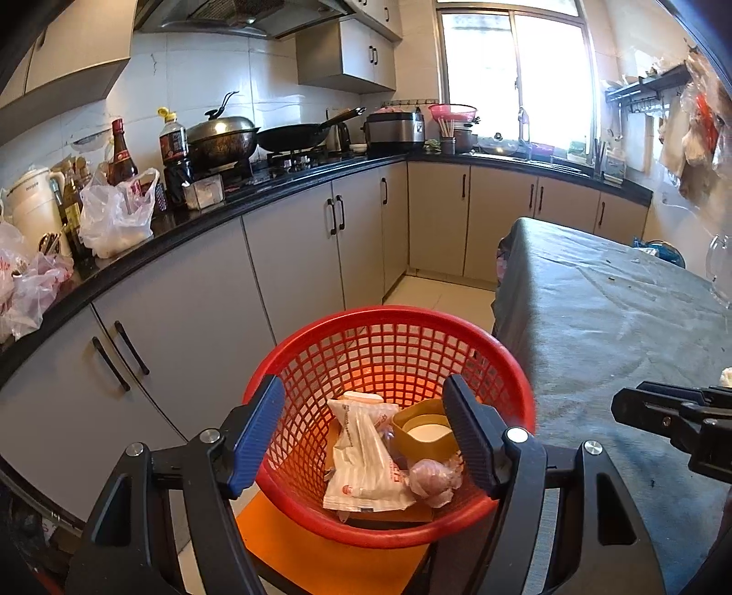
<question>Quick one: depth of point <294, 102> (m)?</question>
<answer>1.228 metres.</answer>
<question>Calculate the distance from the grey cabinet doors at <293, 256> to the white printed wrapper at <366, 458>. Use m.</question>
<answer>0.671 metres.</answer>
<question>Distance of the black pan at <295, 137> relative to the lidded wok at <222, 137> (m)?</question>
<answer>0.341 metres.</answer>
<question>between the black pan at <295, 137> and the crumpled pinkish wad at <432, 480> which is further from camera</question>
<answer>The black pan.</answer>
<question>Tell me the distance from the viewpoint to the white printed wrapper at <366, 458>. Use m.</question>
<answer>0.210 metres.</answer>
<question>Taking depth into account, what's the distance between the crumpled pinkish wad at <432, 480> and the black countertop at <275, 197> (m)?</question>
<answer>0.693 metres.</answer>
